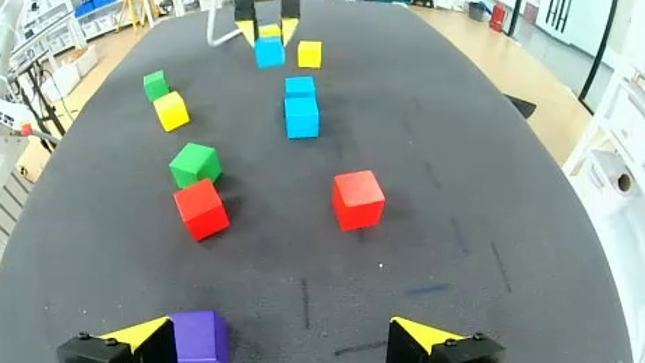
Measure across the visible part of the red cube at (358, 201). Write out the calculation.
Physical size ~ 4.0 cm
Edges: (353, 173), (364, 226)
Size in the image = sqrt((364 - 353)**2 + (226 - 173)**2) = 54 px
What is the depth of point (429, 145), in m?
0.28
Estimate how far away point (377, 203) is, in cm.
20.1
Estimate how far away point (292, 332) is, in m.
0.18
